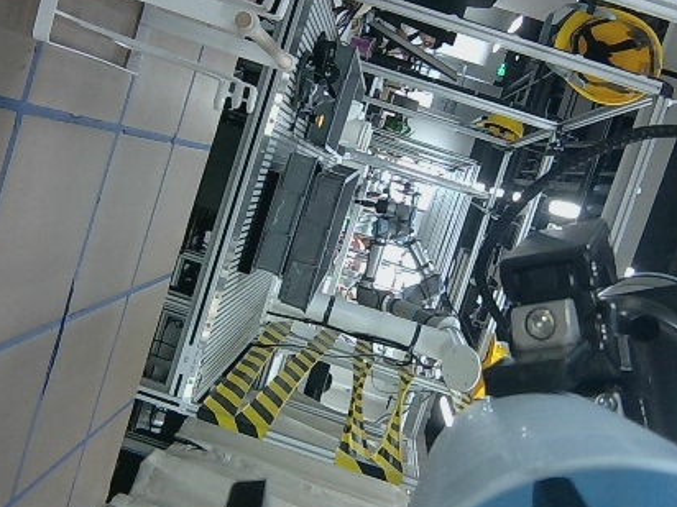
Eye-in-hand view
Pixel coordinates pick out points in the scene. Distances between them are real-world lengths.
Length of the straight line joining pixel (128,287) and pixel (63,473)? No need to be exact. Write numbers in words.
eleven inches
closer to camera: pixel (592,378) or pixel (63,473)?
pixel (592,378)
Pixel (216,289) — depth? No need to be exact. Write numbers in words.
seventy-five inches
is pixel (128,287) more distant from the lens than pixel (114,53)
yes
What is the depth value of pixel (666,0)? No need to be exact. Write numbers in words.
fifty-one inches
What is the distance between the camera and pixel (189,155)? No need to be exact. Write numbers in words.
forty-nine inches
